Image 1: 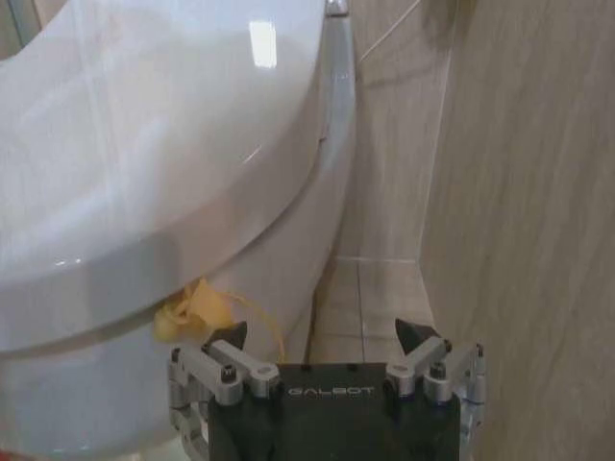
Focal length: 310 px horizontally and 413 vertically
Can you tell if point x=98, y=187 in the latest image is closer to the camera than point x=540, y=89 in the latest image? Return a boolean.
True
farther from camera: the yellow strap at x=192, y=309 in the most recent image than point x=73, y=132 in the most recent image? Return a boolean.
False
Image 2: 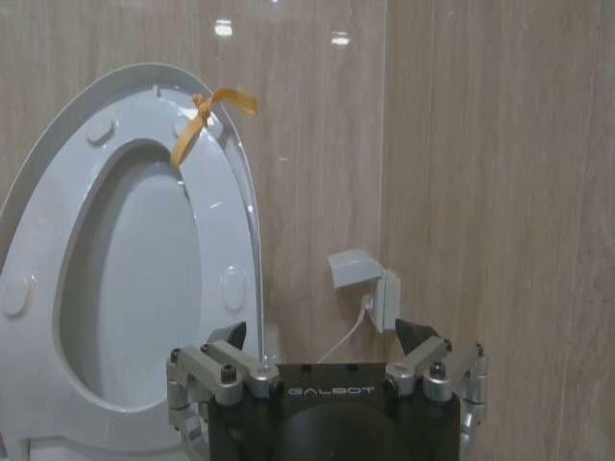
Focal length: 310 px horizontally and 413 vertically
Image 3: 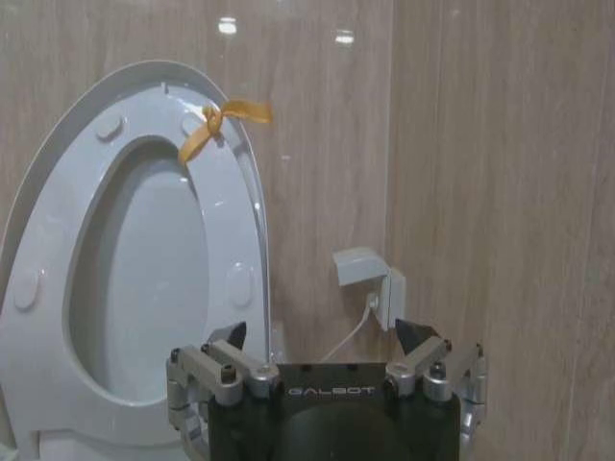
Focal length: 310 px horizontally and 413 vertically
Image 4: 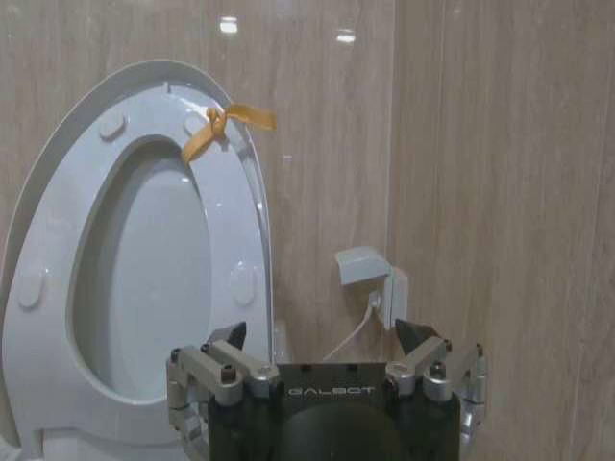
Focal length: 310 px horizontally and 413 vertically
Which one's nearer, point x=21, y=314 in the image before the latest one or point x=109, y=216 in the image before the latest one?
Depth-wise, of point x=21, y=314 in the image before the latest one and point x=109, y=216 in the image before the latest one, the nearer is point x=21, y=314 in the image before the latest one.
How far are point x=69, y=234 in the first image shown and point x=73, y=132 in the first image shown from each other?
The real-world distance between point x=69, y=234 in the first image shown and point x=73, y=132 in the first image shown is approximately 12.3 centimetres.
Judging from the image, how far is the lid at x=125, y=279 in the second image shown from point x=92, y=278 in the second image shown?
Point x=92, y=278 in the second image shown lies at a distance from the lid at x=125, y=279 in the second image shown of about 4.4 centimetres.
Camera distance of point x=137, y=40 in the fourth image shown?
The camera depth at point x=137, y=40 in the fourth image shown is 73.9 centimetres.
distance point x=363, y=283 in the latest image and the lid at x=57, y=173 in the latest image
Point x=363, y=283 in the latest image and the lid at x=57, y=173 in the latest image are 62.0 centimetres apart.
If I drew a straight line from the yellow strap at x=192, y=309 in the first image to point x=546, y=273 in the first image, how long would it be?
The distance separating the yellow strap at x=192, y=309 in the first image and point x=546, y=273 in the first image is roughly 40.7 centimetres.
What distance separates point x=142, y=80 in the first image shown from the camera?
Point x=142, y=80 in the first image shown appears at a camera distance of 30.9 centimetres.
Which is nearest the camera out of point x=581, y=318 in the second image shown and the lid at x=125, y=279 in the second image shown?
From the camera's viewpoint, the closer of point x=581, y=318 in the second image shown and the lid at x=125, y=279 in the second image shown is point x=581, y=318 in the second image shown.
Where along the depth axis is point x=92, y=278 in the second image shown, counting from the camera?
The z-distance from the camera to point x=92, y=278 in the second image shown is 47.6 centimetres.
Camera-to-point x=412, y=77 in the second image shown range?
As far as I can tell, point x=412, y=77 in the second image shown is 64.1 centimetres from the camera.
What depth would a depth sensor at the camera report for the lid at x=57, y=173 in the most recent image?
As far as I can tell, the lid at x=57, y=173 in the most recent image is 46.7 centimetres from the camera.
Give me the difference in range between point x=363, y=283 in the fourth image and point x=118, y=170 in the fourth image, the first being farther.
The depth offset of point x=363, y=283 in the fourth image relative to point x=118, y=170 in the fourth image is 28.3 centimetres.
